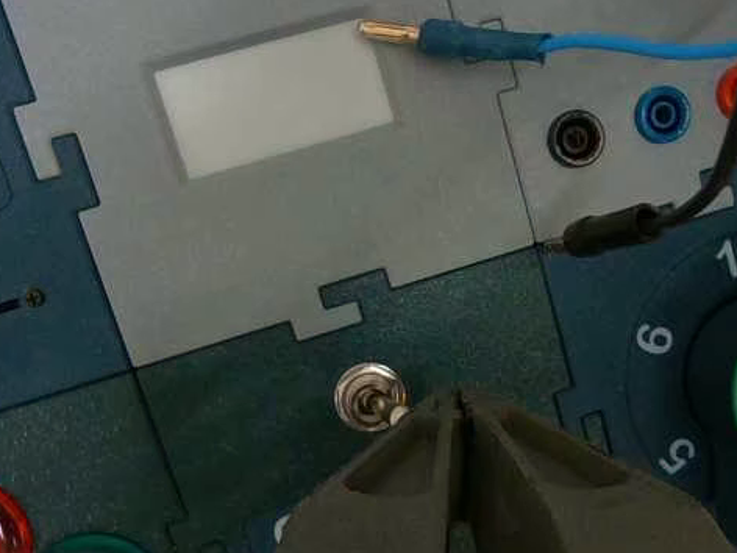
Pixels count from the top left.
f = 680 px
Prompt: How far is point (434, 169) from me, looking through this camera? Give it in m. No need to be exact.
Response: That's 0.16 m.

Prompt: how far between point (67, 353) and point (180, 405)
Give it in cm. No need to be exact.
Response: That's roughly 3 cm.

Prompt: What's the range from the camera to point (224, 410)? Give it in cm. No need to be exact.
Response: Approximately 16 cm.

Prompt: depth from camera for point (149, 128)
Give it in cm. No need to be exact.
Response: Its depth is about 15 cm.

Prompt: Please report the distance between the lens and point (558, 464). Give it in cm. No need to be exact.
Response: Point (558, 464) sits about 9 cm away.

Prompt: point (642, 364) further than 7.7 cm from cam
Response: Yes

